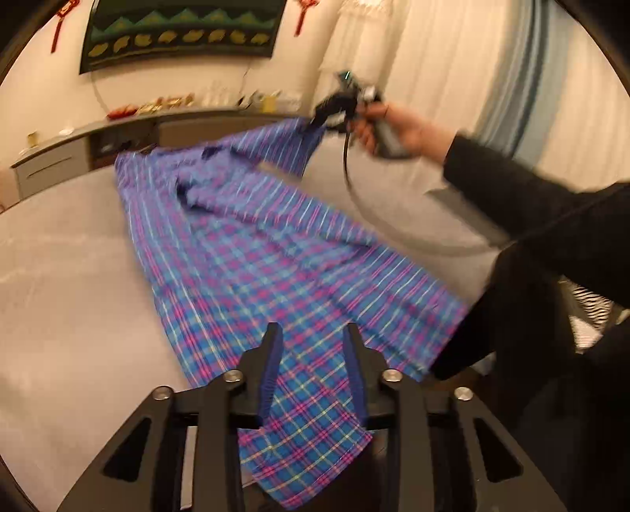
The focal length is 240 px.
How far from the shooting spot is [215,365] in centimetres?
17.7

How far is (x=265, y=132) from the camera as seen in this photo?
1.347 ft

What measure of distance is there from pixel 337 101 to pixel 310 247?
0.720ft

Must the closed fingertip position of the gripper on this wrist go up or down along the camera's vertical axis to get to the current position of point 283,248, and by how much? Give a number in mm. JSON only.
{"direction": "up", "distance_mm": 63}

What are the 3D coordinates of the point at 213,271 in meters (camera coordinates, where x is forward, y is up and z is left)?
(0.274, -0.003, 0.118)

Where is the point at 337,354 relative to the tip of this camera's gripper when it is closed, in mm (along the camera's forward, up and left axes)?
(101, -51, -26)

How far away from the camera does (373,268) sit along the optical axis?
33.7 centimetres

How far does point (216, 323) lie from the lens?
8.36 inches

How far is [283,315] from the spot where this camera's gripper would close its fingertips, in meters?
0.127

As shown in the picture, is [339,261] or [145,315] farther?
[339,261]

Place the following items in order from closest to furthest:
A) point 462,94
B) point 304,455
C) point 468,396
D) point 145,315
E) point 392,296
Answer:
point 468,396 < point 304,455 < point 145,315 < point 392,296 < point 462,94

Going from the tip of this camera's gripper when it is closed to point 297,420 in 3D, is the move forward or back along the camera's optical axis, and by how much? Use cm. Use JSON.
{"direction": "forward", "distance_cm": 4.1}

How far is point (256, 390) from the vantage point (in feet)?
0.237

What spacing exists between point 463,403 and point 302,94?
231.6 centimetres

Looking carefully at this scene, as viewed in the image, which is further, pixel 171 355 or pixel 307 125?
pixel 307 125

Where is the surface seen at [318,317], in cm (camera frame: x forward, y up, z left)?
(26.1, -5.3, -0.7)

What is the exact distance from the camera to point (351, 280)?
310 mm

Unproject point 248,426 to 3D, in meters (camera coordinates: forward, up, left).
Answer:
(0.065, -0.051, 0.021)

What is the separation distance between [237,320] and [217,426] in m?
0.183

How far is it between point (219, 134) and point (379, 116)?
1407mm

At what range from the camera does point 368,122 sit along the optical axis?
29.4 centimetres

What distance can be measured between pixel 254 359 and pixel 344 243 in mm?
290

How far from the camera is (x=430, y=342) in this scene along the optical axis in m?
0.266

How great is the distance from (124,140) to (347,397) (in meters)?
1.767

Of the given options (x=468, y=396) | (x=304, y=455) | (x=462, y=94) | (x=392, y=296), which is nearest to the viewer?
(x=468, y=396)

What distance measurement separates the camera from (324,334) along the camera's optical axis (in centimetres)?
24.7

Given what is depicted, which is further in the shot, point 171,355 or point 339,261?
point 339,261
